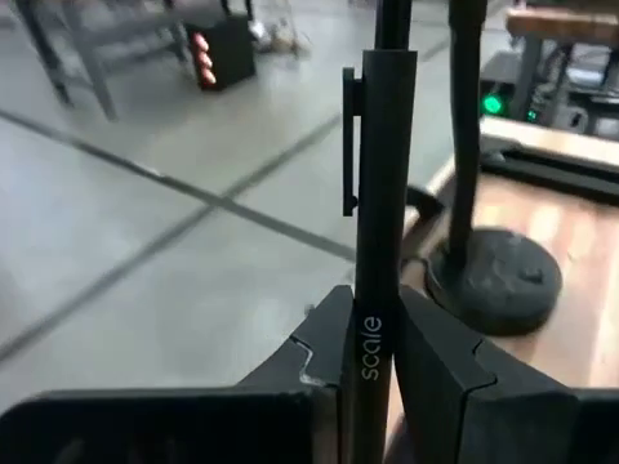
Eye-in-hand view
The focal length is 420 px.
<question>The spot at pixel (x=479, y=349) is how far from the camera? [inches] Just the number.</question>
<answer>2.7</answer>
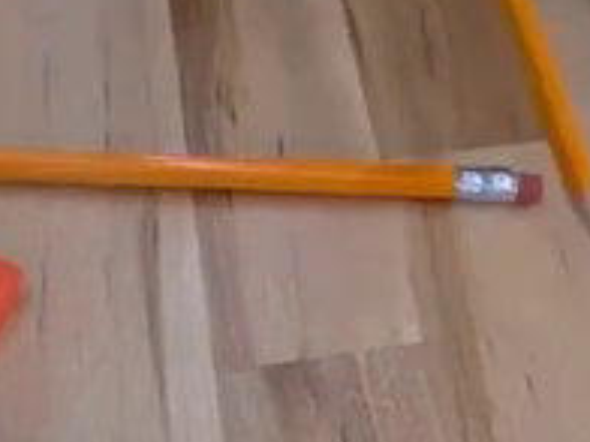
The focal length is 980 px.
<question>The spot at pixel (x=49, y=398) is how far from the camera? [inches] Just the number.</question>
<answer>7.8</answer>
